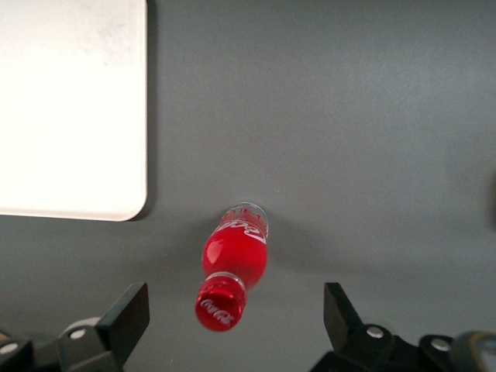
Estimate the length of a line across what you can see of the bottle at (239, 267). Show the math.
Actual span ≈ 4.6 cm
Edges: (202, 262), (263, 271)
Apparent span = √((263 - 202)² + (271 - 262)²) = 62 px
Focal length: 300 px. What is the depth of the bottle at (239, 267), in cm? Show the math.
Distance = focal length × actual span / apparent span = 300 × 4.6 / 62 = 22.3 cm
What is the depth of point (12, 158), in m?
0.346
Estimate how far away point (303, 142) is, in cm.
33.1
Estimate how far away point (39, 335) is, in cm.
37.6
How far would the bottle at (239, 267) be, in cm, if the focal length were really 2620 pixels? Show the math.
Distance = focal length × actual span / apparent span = 2620 × 4.6 / 62 = 194.4 cm
